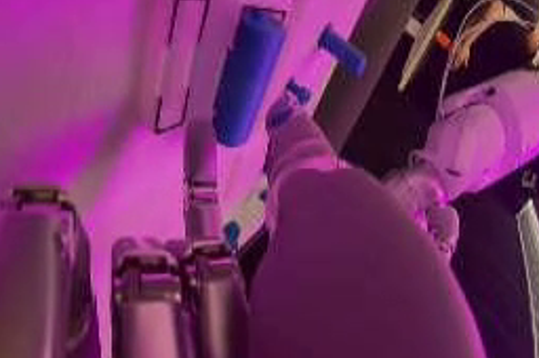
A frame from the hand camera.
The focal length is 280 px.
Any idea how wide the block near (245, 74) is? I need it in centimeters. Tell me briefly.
To grasp the block near (245, 74), the gripper must open about 2.4 centimeters.
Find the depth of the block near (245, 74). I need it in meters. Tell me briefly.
The range from the camera to the block near (245, 74) is 0.138 meters.
